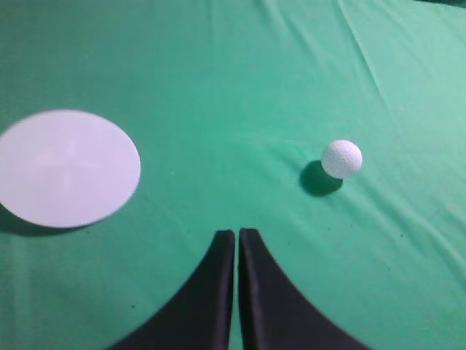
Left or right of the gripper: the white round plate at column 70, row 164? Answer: left
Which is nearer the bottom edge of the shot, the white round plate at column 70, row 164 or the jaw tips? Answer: the jaw tips
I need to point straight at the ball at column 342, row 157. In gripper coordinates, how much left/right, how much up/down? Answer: 10.4 cm to the right and 4.9 cm down
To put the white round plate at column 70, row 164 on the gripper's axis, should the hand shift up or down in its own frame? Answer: down
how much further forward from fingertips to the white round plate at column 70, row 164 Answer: 19.2 cm
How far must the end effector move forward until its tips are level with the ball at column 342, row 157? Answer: 23.2 cm
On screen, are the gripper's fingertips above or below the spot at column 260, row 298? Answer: above
